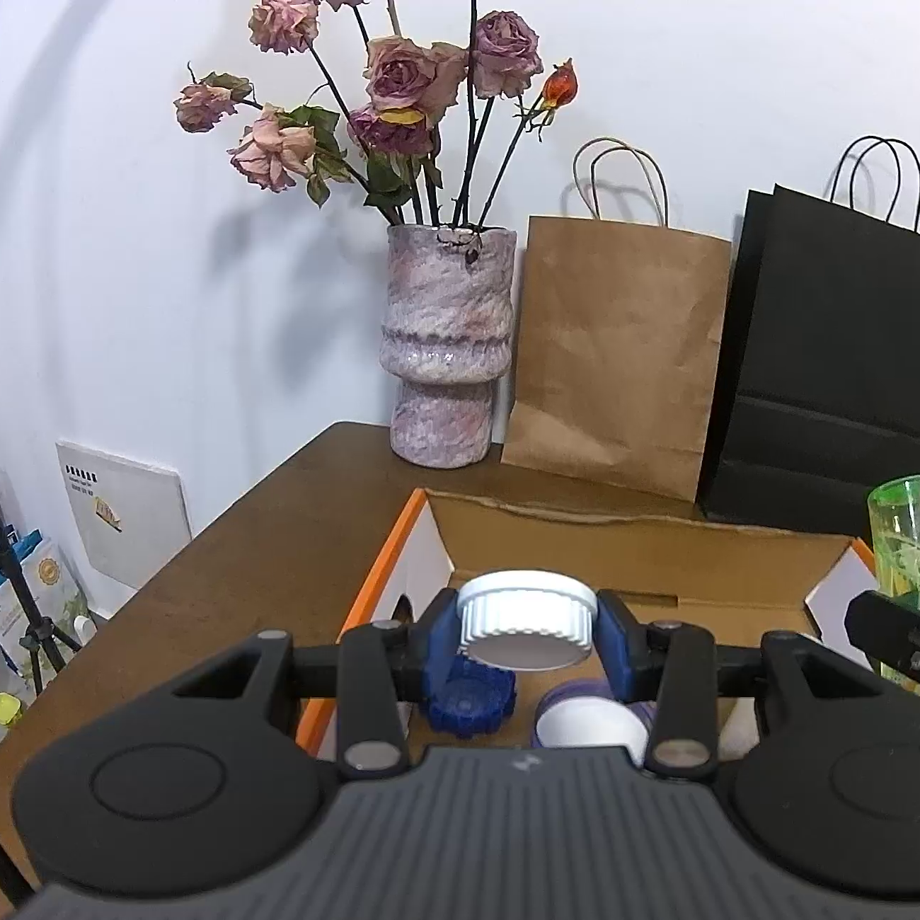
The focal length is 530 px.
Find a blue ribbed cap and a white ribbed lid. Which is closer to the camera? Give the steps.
Blue ribbed cap: pixel (471, 705), depth ≈ 25.9 cm
White ribbed lid: pixel (525, 625), depth ≈ 12.9 cm
Depths: 12.9 < 25.9
Answer: white ribbed lid
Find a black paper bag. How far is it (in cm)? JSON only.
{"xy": [846, 355], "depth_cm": 43.2}
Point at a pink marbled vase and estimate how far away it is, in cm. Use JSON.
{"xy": [449, 345], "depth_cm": 47.9}
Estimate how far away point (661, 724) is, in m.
0.068
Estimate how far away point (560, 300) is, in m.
0.520
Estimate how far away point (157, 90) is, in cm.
49.0
